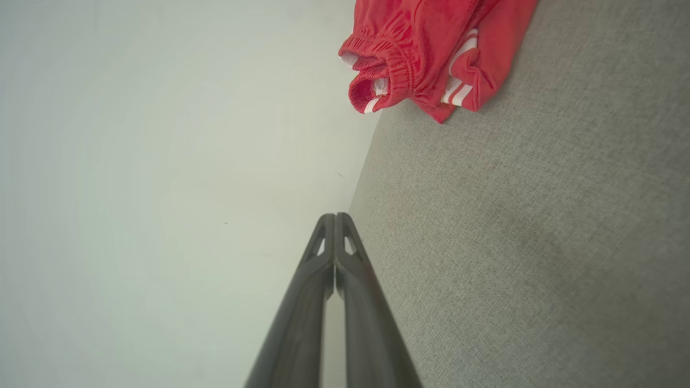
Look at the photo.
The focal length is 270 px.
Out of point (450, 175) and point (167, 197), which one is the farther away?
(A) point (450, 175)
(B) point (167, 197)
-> B
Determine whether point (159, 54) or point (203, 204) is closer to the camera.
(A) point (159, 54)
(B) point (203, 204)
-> A
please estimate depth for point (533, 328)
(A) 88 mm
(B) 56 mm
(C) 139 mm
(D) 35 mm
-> C
